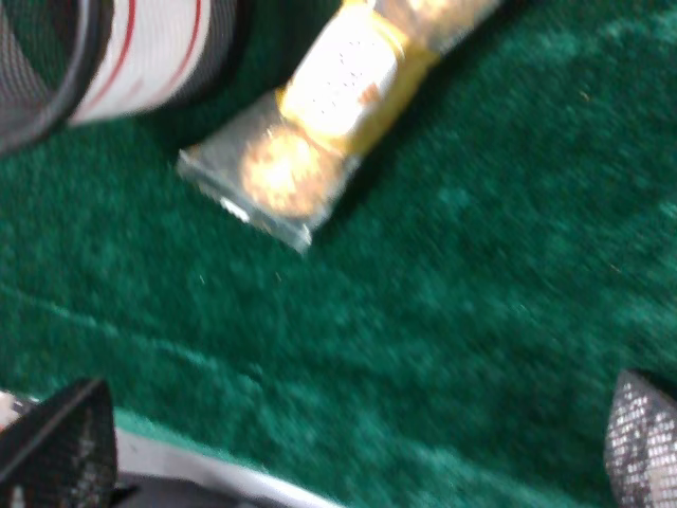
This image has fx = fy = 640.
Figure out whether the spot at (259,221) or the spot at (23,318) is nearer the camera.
spot at (259,221)
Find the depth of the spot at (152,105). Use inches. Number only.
8.5
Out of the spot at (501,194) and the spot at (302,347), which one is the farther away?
spot at (302,347)
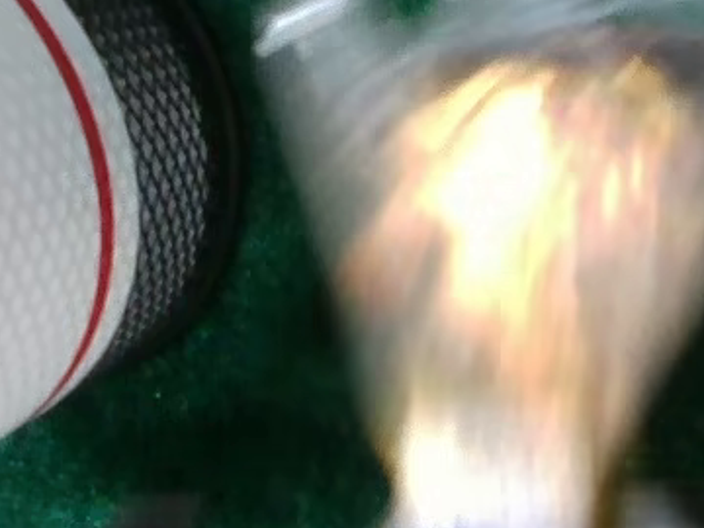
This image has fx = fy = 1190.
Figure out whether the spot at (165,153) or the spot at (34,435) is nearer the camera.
spot at (165,153)
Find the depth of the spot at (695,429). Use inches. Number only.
6.6
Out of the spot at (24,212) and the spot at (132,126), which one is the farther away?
spot at (132,126)
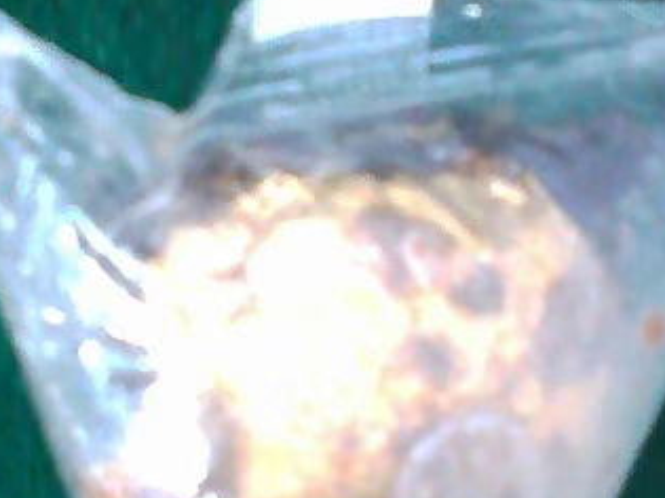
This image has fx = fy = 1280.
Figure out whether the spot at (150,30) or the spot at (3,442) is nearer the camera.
spot at (150,30)
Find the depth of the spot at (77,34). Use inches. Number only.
6.8
